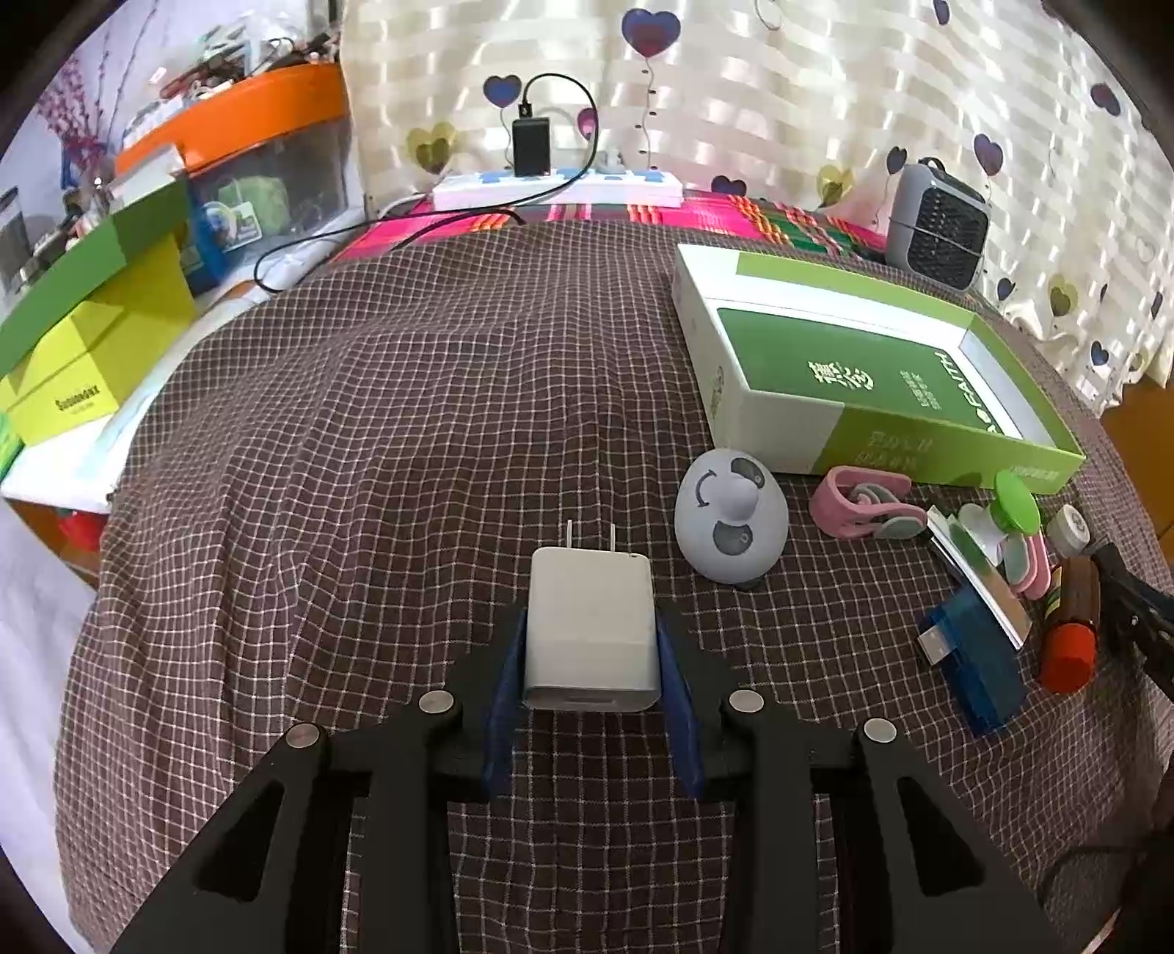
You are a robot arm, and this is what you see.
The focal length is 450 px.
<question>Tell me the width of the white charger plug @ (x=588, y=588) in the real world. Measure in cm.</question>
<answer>3 centimeters</answer>
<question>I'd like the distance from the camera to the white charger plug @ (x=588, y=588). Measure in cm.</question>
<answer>11 centimeters</answer>
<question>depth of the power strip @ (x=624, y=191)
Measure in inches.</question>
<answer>15 inches</answer>
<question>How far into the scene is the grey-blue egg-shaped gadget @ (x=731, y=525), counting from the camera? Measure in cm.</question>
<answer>13 centimeters</answer>
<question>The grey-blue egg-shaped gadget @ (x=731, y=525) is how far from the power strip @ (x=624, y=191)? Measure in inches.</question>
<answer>15 inches</answer>
